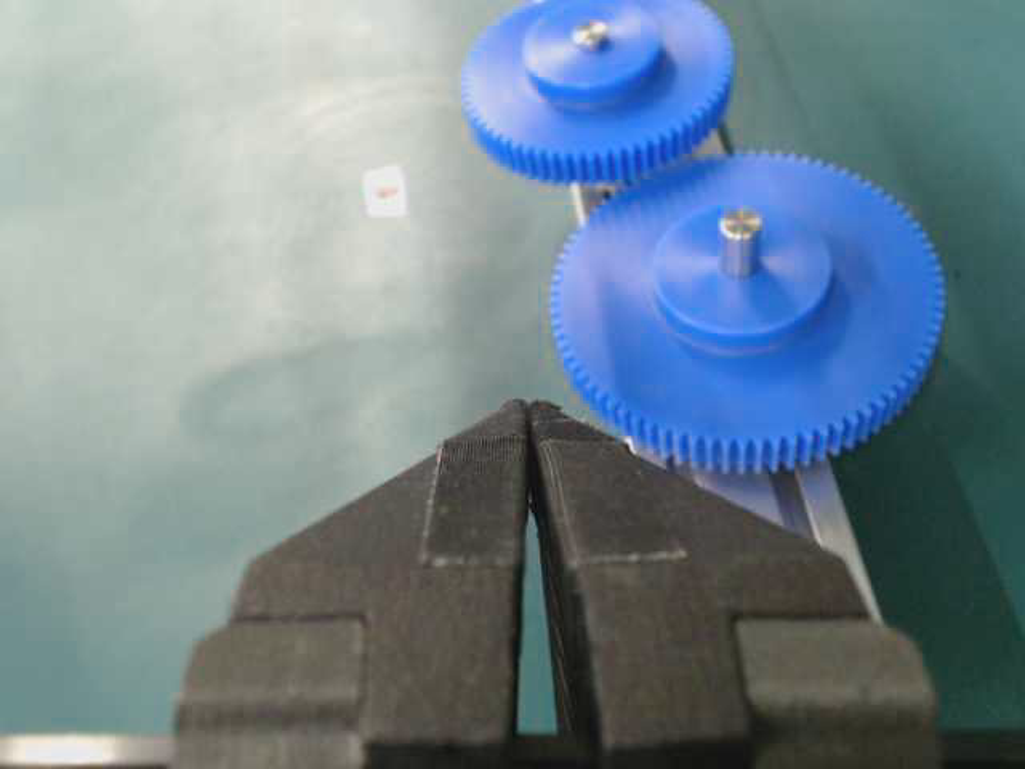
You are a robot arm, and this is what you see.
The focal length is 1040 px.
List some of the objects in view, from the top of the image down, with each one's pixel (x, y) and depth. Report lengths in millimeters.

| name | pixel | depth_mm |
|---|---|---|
| blue plastic gear | [554, 90] | 357 |
| small white square | [385, 188] | 452 |
| blue plastic gear | [803, 359] | 307 |
| metal rail | [807, 502] | 311 |

